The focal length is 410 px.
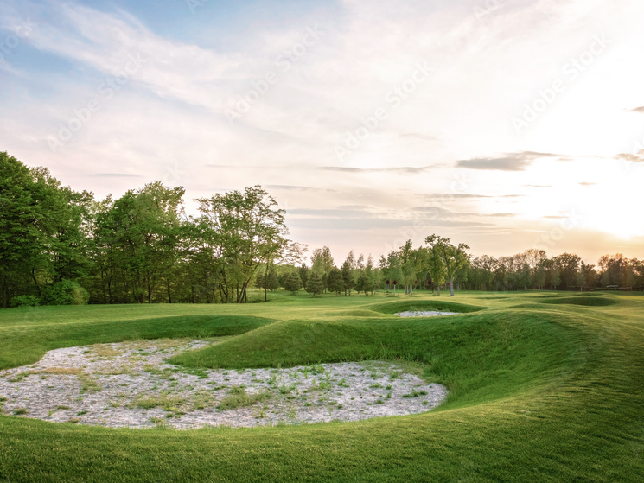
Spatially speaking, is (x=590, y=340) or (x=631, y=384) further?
(x=590, y=340)

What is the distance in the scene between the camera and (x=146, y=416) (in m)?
11.9

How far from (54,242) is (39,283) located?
21.9 feet

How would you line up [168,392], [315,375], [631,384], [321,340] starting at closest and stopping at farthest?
1. [631,384]
2. [168,392]
3. [315,375]
4. [321,340]

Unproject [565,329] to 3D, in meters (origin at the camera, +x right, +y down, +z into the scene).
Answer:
(10.63, 3.87, 17.75)

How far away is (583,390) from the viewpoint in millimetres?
10758

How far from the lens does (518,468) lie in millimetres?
6729

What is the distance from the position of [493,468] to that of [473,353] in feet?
43.9

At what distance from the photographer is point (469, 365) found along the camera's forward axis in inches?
720

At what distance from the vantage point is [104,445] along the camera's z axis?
6.89m

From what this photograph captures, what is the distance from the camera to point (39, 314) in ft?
112

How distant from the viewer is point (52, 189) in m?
48.3

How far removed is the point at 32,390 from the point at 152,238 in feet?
156

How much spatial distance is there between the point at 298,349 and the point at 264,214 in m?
49.3

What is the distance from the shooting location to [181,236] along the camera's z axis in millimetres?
61296

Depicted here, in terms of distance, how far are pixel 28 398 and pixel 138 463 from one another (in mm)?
10160

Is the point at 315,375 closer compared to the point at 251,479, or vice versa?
the point at 251,479

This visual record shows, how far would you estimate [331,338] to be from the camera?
22698 millimetres

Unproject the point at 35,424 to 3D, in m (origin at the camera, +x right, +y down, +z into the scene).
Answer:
(-5.67, 3.65, 8.10)

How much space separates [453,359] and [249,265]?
50.2m

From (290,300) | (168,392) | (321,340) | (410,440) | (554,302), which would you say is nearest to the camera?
(410,440)

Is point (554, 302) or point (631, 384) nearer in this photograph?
point (631, 384)

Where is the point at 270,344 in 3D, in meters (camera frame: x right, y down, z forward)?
(-2.65, 5.40, 21.29)
